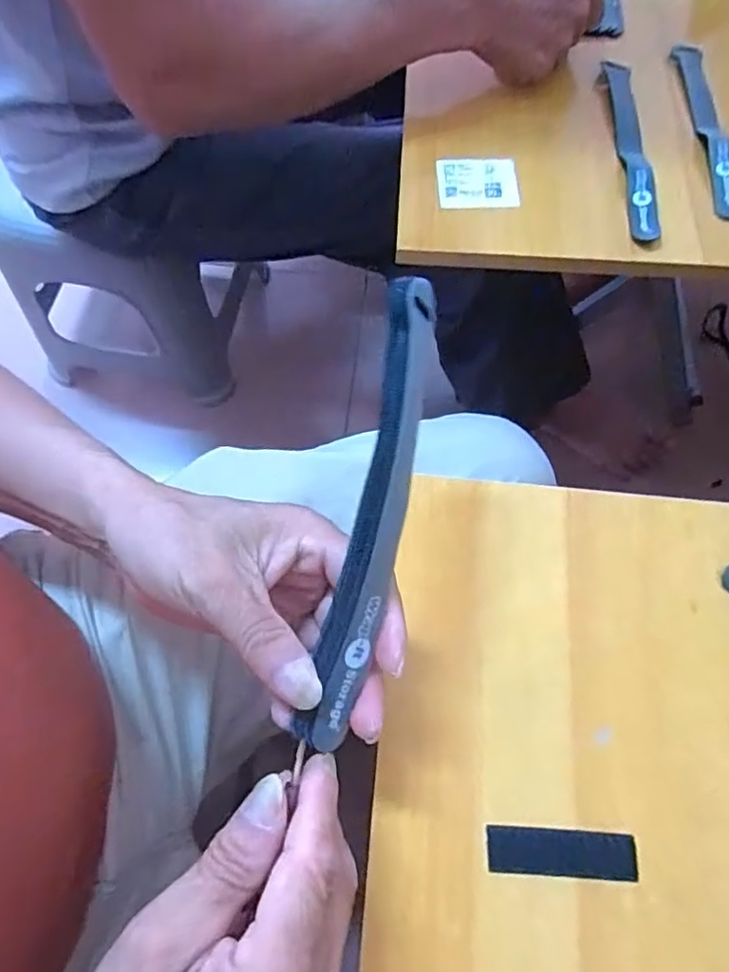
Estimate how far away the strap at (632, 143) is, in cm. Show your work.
Edge pixels: (612, 62), (650, 245)
Actual size ≈ 14.9 cm
Apparent size = √((650 - 612)² + (245 - 62)²) = 187 px
Focal length ≈ 590 px
Distance = focal length · actual size / apparent size = 590 · 14.9 / 187 = 47.0 cm
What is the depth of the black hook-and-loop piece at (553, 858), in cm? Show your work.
Edge pixels: (486, 848), (637, 859)
Actual size ≈ 7.1 cm
Apparent size = √((637 - 486)² + (859 - 848)²) = 151 px
Distance = focal length · actual size / apparent size = 590 · 7.1 / 151 = 27.7 cm
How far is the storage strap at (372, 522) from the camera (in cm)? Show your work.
Edge pixels: (426, 281), (321, 751)
Actual size ≈ 20.2 cm
Apparent size = √((426 - 321)² + (751 - 281)²) = 482 px
Distance = focal length · actual size / apparent size = 590 · 20.2 / 482 = 24.7 cm
